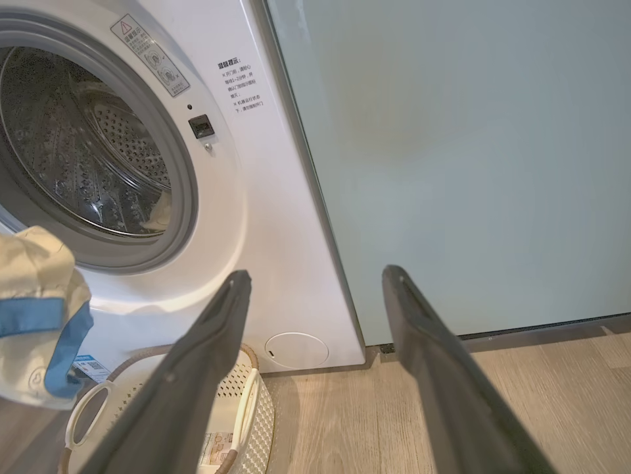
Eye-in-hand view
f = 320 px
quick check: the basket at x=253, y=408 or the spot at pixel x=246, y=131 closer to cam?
spot at pixel x=246, y=131
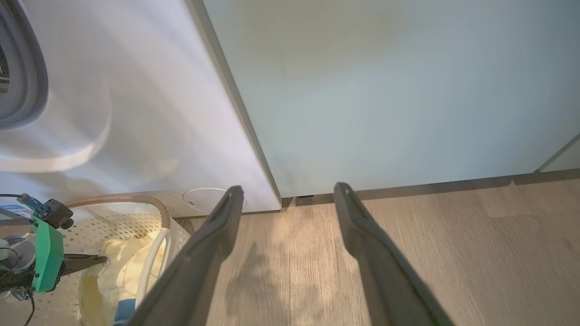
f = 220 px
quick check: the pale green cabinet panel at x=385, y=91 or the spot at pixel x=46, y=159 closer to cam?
pale green cabinet panel at x=385, y=91
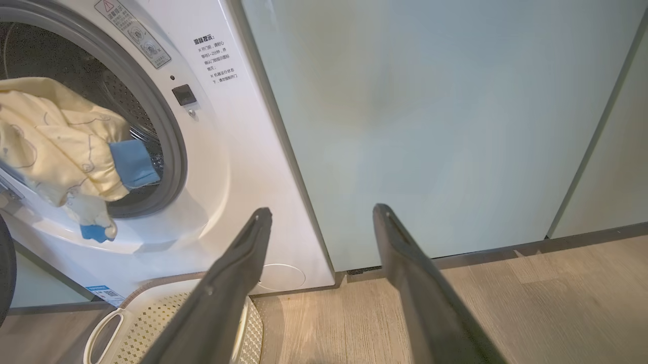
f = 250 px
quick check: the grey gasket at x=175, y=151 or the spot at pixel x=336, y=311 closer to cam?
grey gasket at x=175, y=151
